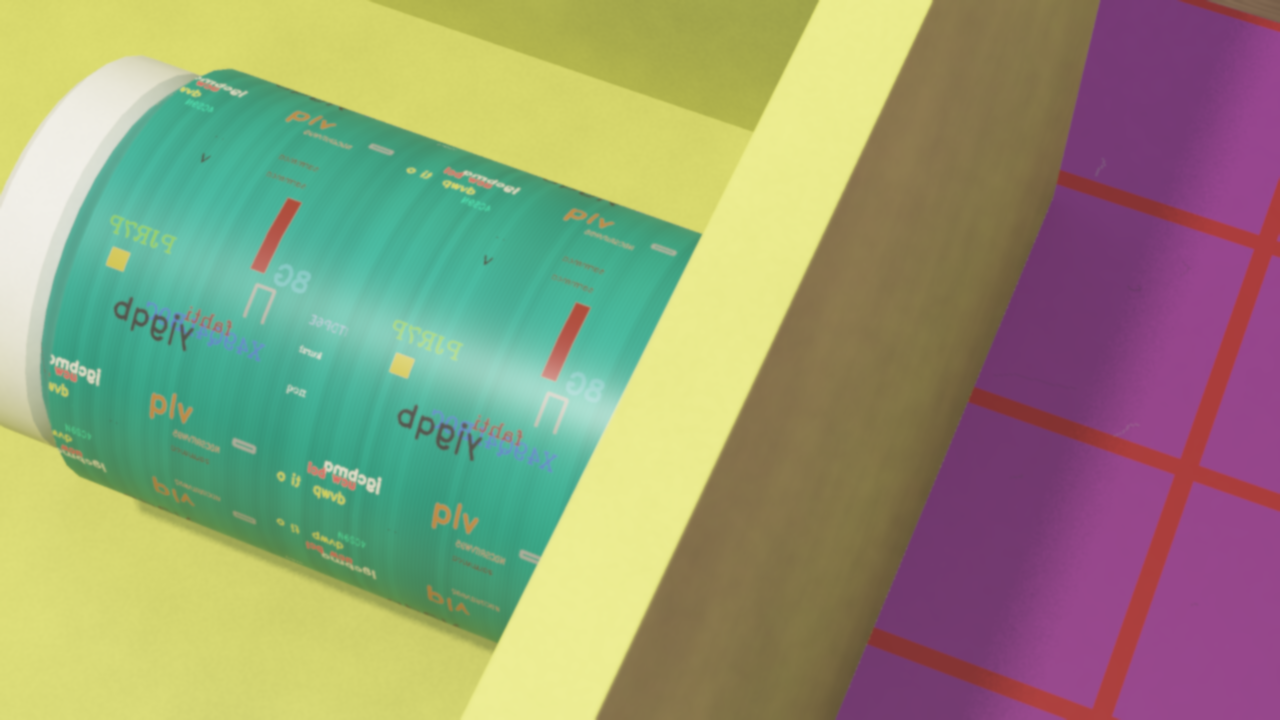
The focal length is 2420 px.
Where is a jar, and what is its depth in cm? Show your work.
Position in the image: (320, 329)
Endpoints: (224, 534), (388, 123)
Span in pixels = √((388 - 224)² + (534 - 123)²) = 443 px
True span ≈ 8.0 cm
Distance from the camera = focal length · true span / span in pixels = 2420 · 8.0 / 443 = 43.7 cm
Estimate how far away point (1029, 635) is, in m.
0.466
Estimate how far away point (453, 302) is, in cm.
40.6
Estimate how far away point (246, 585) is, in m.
0.471
